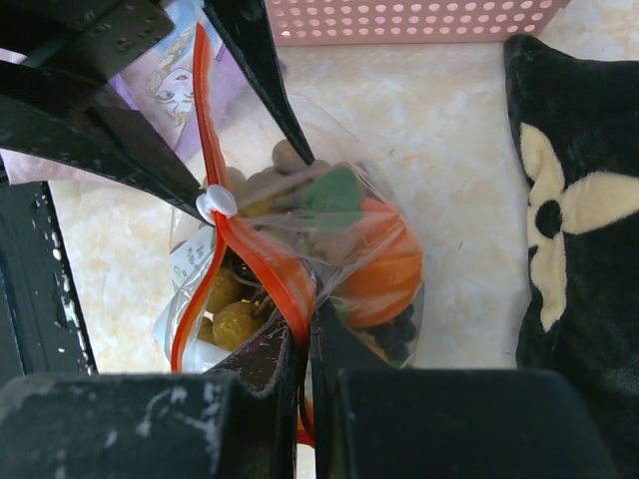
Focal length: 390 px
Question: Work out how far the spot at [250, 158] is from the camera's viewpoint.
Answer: 38.4 cm.

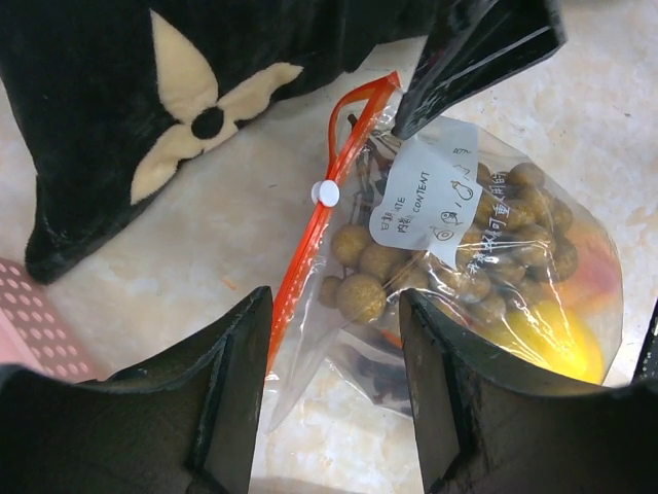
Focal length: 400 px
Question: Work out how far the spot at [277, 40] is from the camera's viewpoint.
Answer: 28.3 cm.

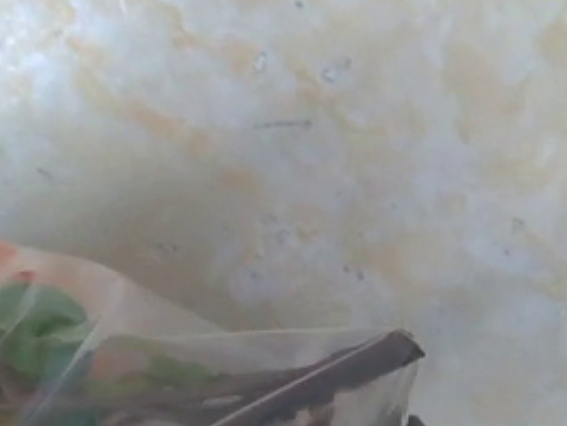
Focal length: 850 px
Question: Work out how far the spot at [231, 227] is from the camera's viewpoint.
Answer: 28.7 cm.

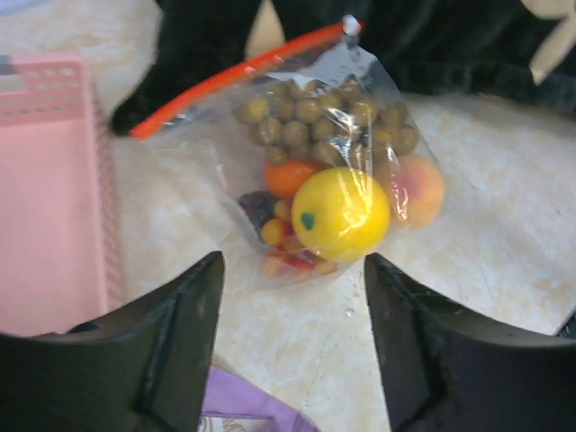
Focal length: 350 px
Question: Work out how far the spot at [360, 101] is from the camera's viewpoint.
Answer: 29.5 cm.

